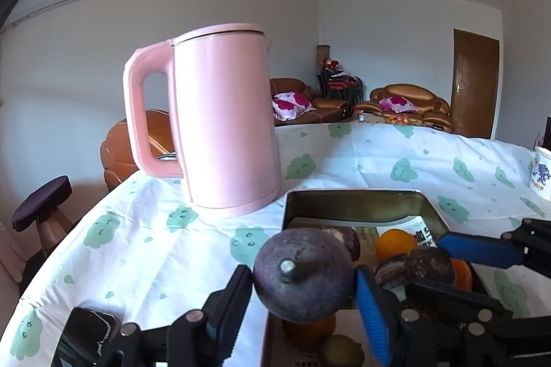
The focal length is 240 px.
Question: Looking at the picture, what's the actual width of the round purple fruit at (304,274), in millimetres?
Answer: ~48 mm

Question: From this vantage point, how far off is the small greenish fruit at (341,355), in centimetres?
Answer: ~12 cm

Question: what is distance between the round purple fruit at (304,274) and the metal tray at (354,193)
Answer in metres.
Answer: ~0.16 m

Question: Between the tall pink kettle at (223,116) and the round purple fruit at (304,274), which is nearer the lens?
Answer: the round purple fruit

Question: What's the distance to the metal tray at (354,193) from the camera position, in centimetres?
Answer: ~24 cm

